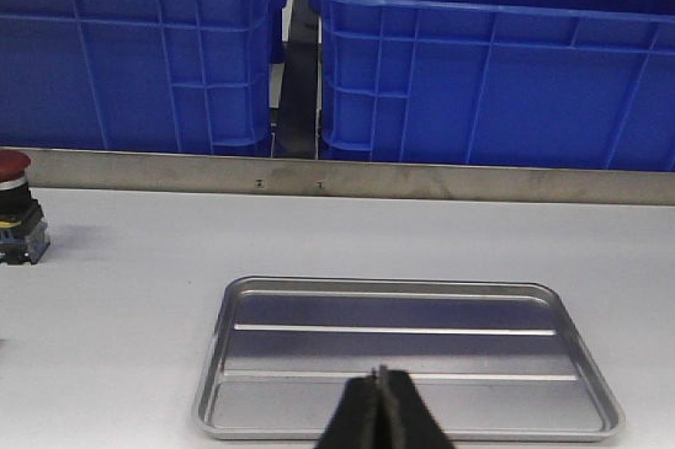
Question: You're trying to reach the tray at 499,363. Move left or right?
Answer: right

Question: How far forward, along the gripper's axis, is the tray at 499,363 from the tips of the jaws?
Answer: 0.239 meters

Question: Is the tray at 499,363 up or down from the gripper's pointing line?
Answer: down

